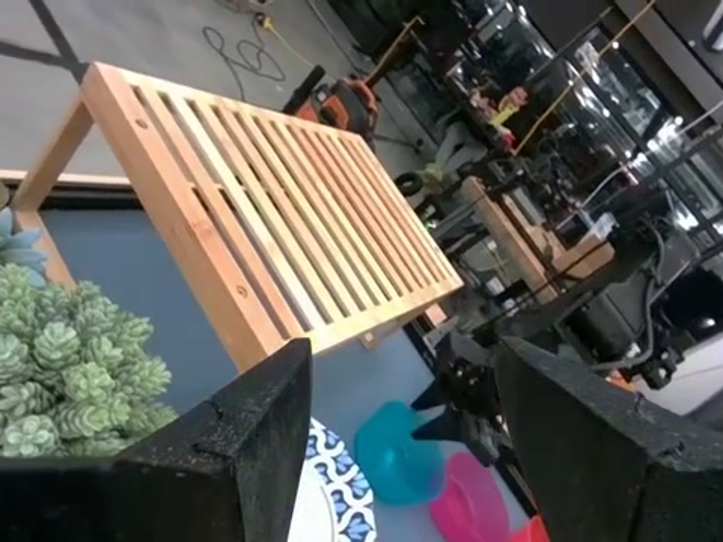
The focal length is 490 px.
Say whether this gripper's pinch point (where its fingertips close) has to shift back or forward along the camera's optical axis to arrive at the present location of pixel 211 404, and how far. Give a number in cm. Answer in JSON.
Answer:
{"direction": "back", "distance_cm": 3.7}

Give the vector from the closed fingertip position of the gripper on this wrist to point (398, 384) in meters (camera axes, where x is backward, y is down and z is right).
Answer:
(-0.598, 0.145, 0.043)

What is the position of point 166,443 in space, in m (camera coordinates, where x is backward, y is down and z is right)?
(-0.060, 0.021, -0.024)

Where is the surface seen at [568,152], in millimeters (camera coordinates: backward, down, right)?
(-4008, -972, 1703)

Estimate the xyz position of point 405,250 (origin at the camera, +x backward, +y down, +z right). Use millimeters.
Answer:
(-560, -23, 51)

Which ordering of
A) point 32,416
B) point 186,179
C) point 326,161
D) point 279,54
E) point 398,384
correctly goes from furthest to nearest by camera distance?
point 279,54, point 398,384, point 326,161, point 186,179, point 32,416

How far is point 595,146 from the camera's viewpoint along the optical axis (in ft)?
12.852

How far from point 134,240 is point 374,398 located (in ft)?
1.153

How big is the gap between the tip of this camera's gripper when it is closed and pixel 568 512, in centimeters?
4.4

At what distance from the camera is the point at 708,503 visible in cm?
4.9

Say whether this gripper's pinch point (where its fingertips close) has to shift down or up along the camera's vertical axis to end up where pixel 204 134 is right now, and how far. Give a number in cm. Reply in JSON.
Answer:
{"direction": "up", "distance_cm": 12.8}

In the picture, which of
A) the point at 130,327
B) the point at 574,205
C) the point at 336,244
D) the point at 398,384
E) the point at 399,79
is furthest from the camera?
the point at 399,79

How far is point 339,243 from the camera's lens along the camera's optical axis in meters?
0.450

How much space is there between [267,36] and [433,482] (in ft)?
12.398

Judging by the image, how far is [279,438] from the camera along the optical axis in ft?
0.245

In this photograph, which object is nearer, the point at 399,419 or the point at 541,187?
the point at 399,419

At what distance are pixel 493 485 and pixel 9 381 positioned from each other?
2.013 feet

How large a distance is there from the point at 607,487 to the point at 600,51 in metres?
4.753

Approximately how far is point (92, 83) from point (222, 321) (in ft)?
0.641

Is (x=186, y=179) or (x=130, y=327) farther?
(x=186, y=179)

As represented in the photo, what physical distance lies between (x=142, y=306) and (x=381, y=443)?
11.53 inches

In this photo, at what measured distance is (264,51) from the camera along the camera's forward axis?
3.446 metres

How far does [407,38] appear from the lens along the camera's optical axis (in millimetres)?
4584

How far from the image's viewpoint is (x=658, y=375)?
5.264ft

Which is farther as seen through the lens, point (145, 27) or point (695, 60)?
point (695, 60)

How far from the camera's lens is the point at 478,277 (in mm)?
3384

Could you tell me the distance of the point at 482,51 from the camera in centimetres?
429.1
